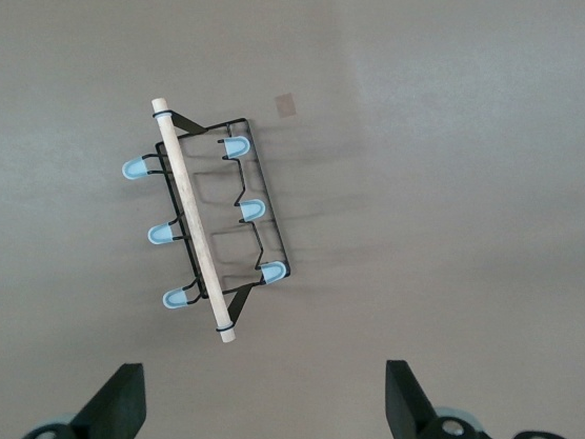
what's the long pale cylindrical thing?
It's a wooden rod.
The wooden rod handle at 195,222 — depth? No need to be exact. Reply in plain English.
The depth is 0.40 metres.
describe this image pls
A view from a gripper looking down at a black wire rack with blue-tipped prongs and a wooden rod, lying on a plain greyish surface.
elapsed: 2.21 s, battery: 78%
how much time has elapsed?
2.21 s have elapsed.
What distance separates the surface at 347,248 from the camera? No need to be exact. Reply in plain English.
0.58 metres.
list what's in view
A black wire rack with light blue tips, a pale wooden rod, a small brownish square mark on the surface, and two dark gripper fingers.
